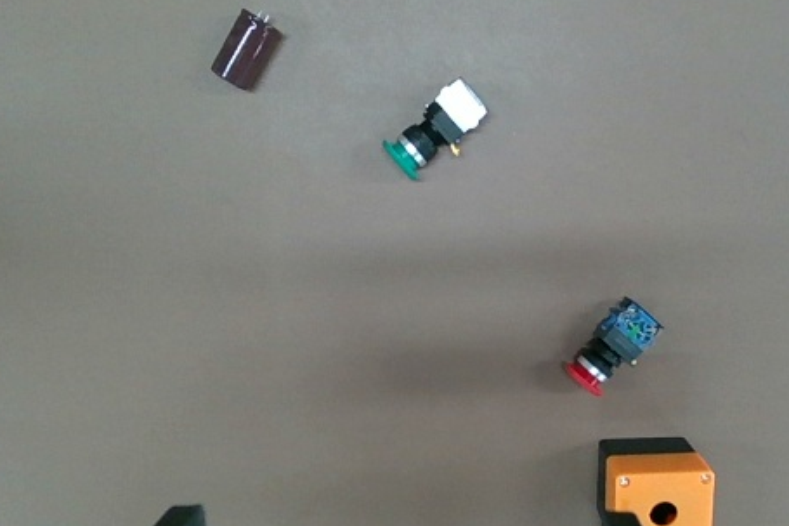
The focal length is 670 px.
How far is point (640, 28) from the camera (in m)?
0.51
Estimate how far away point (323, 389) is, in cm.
56.6
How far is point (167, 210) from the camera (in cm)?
53.3
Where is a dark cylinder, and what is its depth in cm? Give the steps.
Pixel: (247, 51)
Edges: (229, 80), (266, 16)
Size in pixels = sqrt((266 - 229)^2 + (80 - 16)^2) = 74 px
Physical size: about 5.4 cm
Depth = focal length * physical size / size in pixels = 670 * 5.4 / 74 = 48.9 cm
